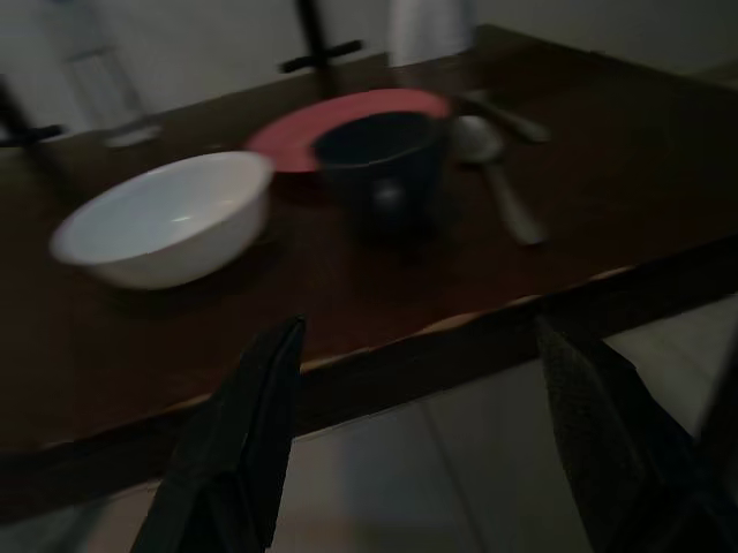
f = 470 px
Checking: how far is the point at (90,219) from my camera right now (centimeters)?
34.6 cm
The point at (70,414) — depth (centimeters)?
25.0 cm
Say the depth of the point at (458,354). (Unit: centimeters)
25.8 cm
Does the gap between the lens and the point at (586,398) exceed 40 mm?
Yes
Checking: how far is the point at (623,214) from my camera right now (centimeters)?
28.8 cm
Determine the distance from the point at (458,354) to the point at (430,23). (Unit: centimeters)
59.7 cm
